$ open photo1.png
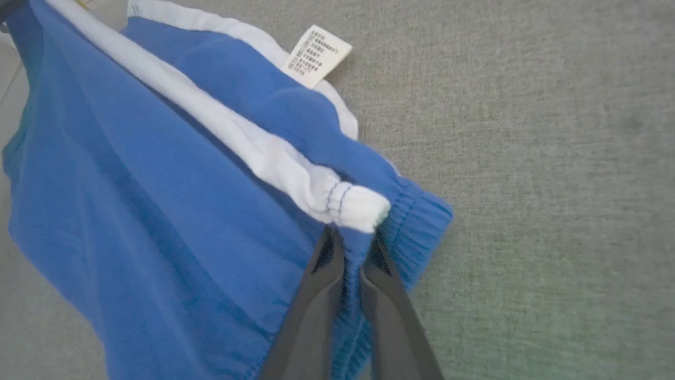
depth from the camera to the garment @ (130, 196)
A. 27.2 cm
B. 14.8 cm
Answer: B
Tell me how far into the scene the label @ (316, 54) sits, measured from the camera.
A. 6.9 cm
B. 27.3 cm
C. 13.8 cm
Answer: C
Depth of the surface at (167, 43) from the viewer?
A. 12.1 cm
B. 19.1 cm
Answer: B
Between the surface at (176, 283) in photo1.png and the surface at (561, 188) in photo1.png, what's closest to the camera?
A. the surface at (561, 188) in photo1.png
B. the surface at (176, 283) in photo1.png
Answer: A
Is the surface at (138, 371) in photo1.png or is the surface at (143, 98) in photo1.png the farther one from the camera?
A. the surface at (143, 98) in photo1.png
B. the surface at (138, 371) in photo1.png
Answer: A
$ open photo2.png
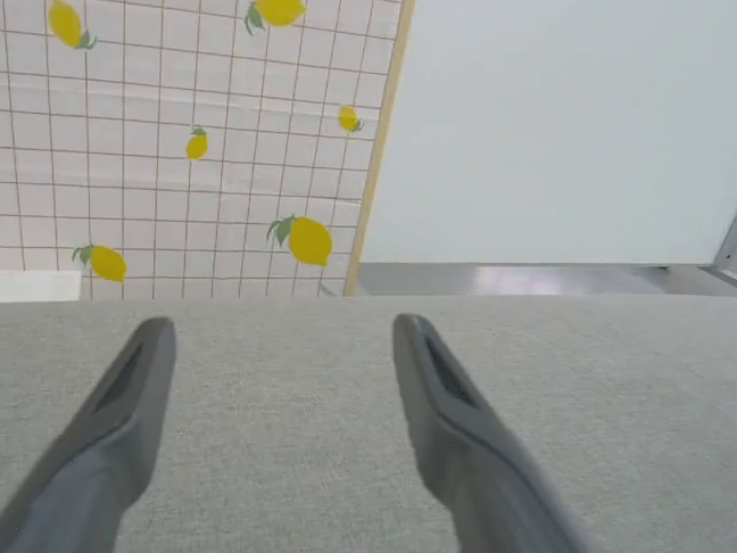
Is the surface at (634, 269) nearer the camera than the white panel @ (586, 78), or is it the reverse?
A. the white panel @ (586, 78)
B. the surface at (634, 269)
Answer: A
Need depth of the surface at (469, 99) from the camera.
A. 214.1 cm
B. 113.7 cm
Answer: B
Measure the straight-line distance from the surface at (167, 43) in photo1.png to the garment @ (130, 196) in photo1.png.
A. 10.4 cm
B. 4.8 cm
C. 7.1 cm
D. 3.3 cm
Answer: A
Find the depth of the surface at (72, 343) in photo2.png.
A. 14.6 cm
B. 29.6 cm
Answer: B
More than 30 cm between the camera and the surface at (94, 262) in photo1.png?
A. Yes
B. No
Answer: B
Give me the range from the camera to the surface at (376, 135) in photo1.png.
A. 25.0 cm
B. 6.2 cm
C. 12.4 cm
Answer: C
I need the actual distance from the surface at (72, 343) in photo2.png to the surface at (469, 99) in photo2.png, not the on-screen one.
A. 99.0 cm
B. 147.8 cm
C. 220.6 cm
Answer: A
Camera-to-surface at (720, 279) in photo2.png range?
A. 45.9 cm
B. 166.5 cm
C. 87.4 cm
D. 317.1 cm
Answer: B
